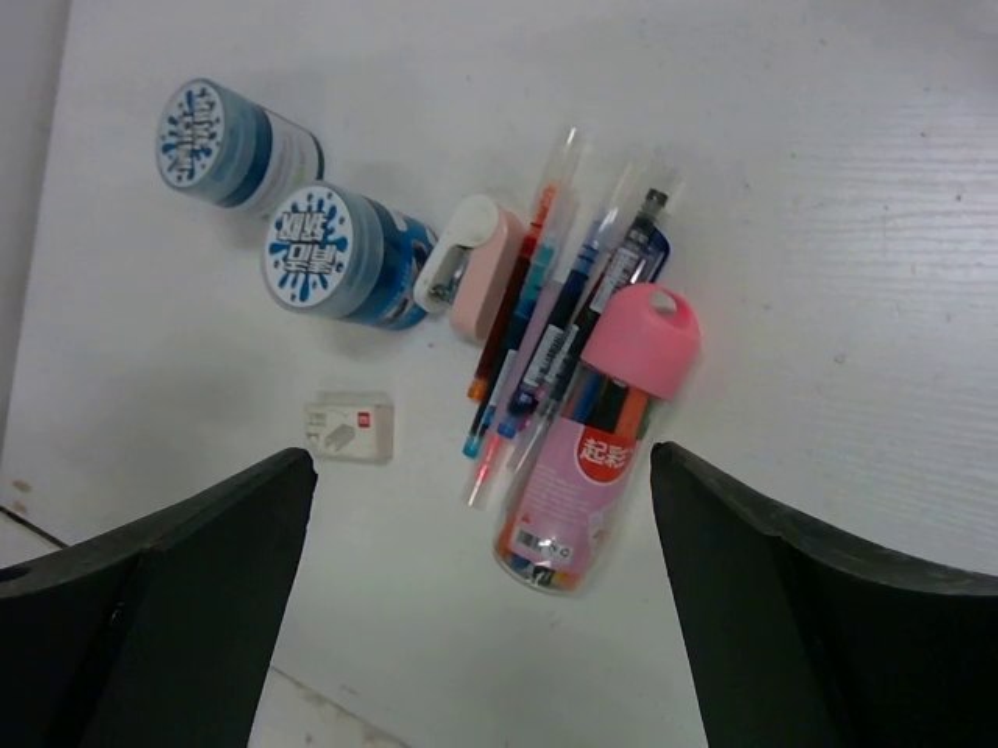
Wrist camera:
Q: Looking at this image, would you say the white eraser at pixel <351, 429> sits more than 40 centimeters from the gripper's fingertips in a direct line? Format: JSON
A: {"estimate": false}
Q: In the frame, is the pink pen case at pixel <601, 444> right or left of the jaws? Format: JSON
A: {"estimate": "right"}
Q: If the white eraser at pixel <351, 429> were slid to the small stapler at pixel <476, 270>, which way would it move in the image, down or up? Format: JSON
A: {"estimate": "up"}
